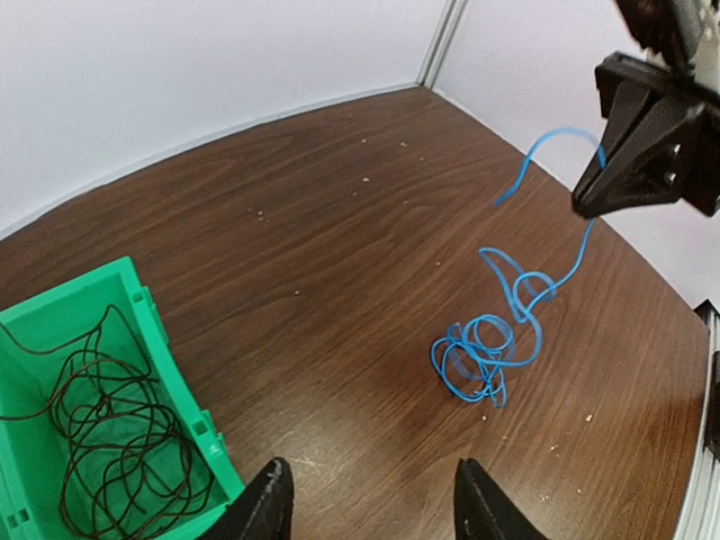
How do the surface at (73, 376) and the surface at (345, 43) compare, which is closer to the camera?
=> the surface at (73, 376)
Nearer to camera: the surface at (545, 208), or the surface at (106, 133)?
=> the surface at (106, 133)
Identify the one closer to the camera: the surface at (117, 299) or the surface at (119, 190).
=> the surface at (117, 299)
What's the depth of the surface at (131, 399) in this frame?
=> 0.227 m
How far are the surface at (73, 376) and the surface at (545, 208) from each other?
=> 0.584 m
